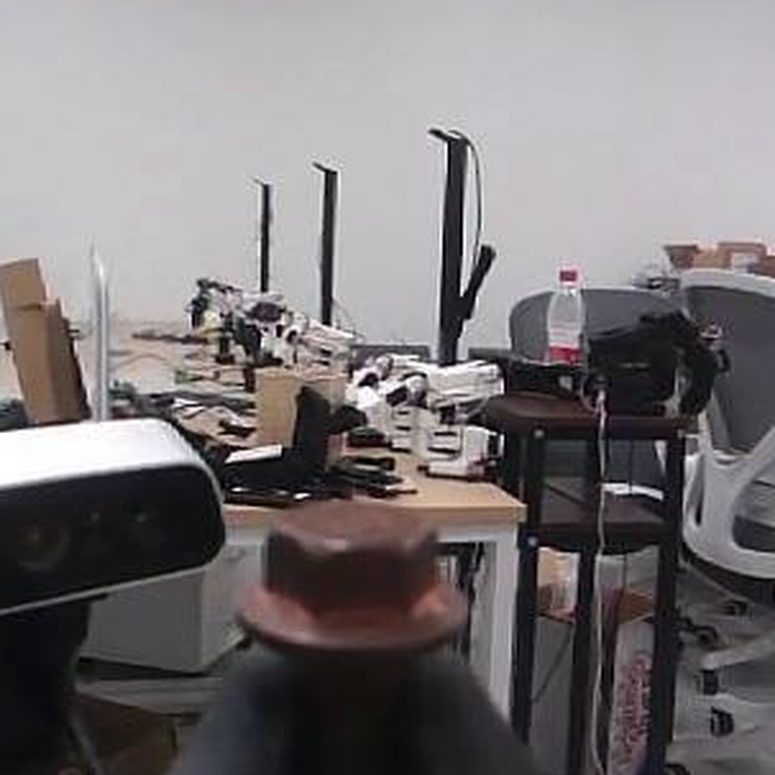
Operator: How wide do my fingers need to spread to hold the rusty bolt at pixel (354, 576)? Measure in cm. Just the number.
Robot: 1.5
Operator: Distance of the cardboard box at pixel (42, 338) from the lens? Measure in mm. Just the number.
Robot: 2169
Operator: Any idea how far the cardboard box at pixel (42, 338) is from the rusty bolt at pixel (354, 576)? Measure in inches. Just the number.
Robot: 84.0
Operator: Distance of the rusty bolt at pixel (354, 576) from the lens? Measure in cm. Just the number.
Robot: 10.6
